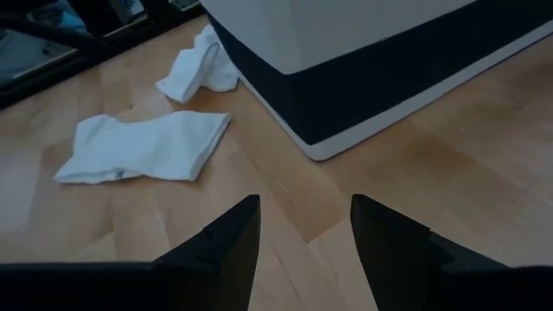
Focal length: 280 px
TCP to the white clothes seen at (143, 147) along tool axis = 19 centimetres.
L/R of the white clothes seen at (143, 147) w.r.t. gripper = Left.
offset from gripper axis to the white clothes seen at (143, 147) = 16 centimetres to the left / 4 centimetres down.
